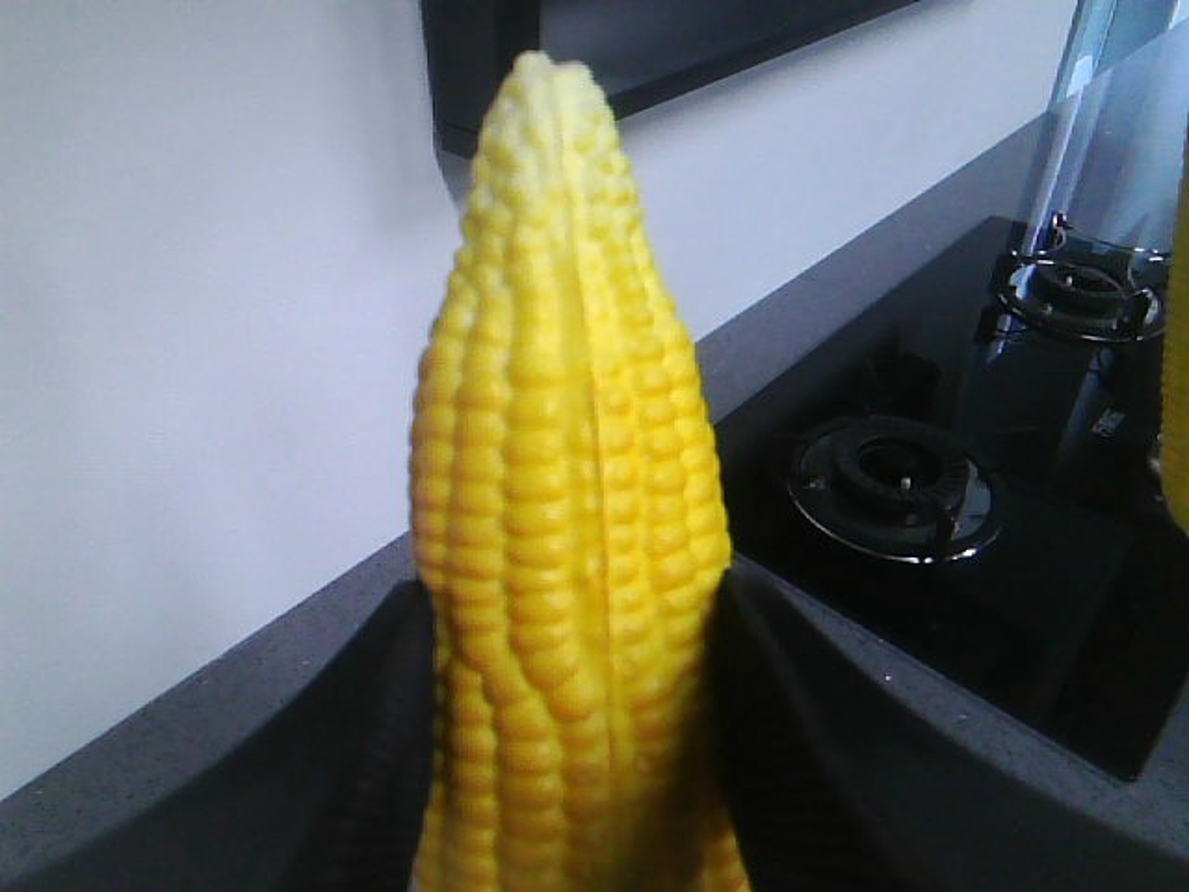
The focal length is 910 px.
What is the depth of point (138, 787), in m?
0.52
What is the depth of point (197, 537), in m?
0.54
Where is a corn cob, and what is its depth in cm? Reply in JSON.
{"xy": [567, 467], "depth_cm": 10.2}
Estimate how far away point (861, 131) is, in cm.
96.7
